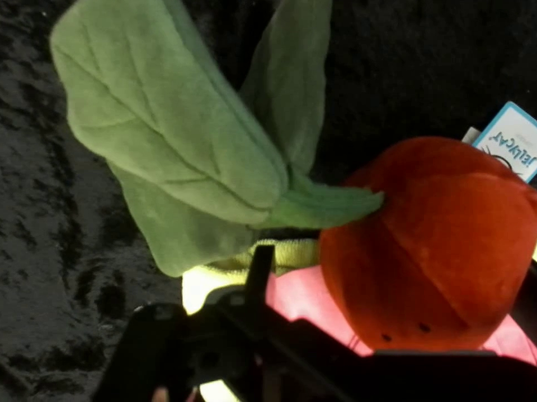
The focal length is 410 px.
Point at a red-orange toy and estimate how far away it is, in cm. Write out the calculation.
Position in the image: (436, 239)
Opposite edges: (362, 219), (517, 293)
Apparent span = sqrt((517 - 362)**2 + (293 - 219)**2) = 172 px
True span ~ 4.9 cm
Depth = focal length * true span / apparent span = 410 * 4.9 / 172 = 11.7 cm
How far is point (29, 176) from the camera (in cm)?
22.0
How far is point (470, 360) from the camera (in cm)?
9.4
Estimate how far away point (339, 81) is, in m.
0.18
